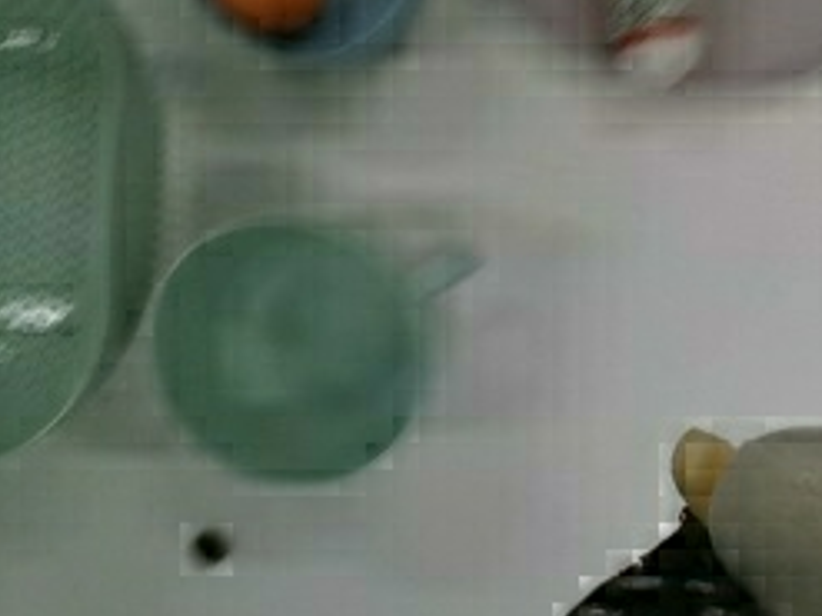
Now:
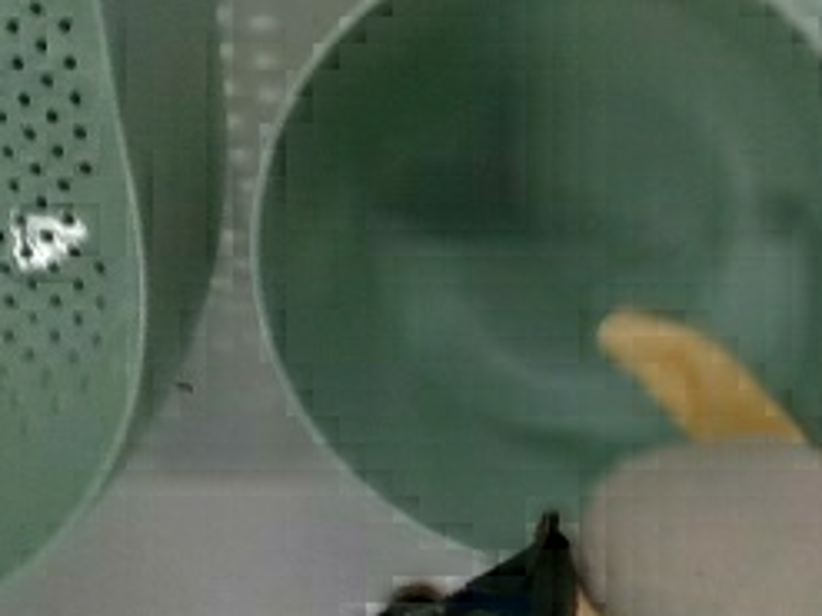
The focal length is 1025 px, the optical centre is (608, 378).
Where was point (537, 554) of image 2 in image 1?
on the gripper
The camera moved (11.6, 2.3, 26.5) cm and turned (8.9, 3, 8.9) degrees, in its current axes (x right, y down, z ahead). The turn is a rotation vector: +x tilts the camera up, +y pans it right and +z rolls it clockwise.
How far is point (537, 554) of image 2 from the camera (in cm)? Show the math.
In image 1: it moves with the camera, so can't triangulate
Estimated depth: about 14.4 cm
